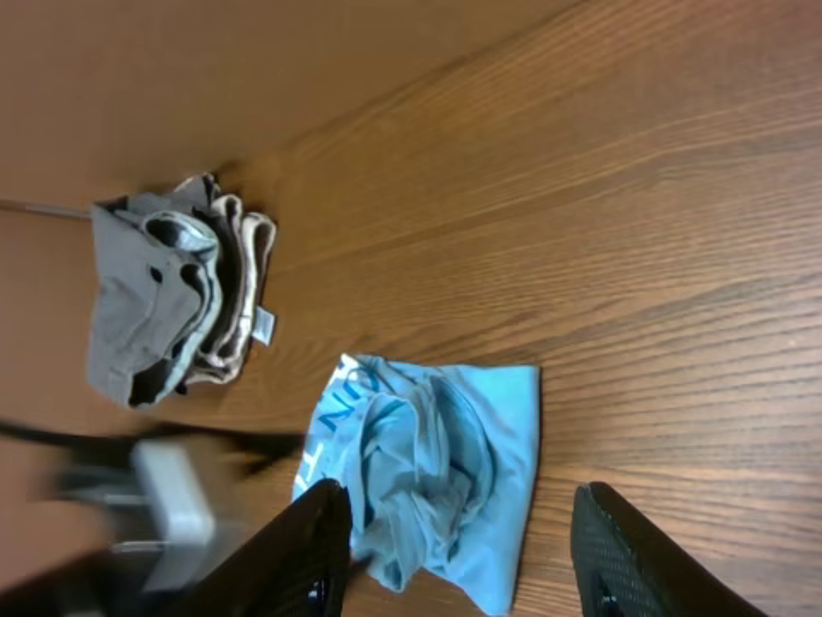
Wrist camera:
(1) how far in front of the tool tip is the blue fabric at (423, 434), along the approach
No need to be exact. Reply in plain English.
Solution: The remaining forward travel before the fingers are even with the blue fabric is 27 cm.
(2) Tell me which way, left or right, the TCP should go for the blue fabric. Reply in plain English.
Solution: To center on the blue fabric, the arm must translate left.
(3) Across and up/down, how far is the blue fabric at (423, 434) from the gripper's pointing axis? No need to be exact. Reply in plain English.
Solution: To line the gripper up with the blue fabric at (423, 434) in its own frame, it should move 3 cm left and 19 cm down.
